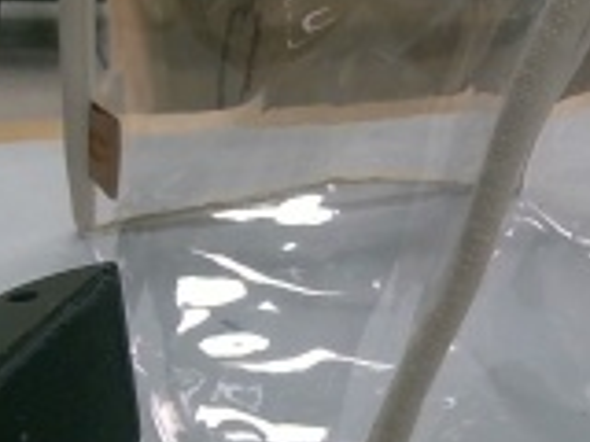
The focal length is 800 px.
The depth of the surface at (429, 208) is 0.361 metres.
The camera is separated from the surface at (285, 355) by 0.263 metres.
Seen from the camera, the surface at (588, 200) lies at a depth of 0.399 metres.
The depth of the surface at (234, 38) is 0.329 metres.
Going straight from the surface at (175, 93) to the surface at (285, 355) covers 0.120 metres.
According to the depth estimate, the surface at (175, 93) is 0.328 metres from the camera.
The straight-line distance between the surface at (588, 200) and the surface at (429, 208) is 0.098 metres.
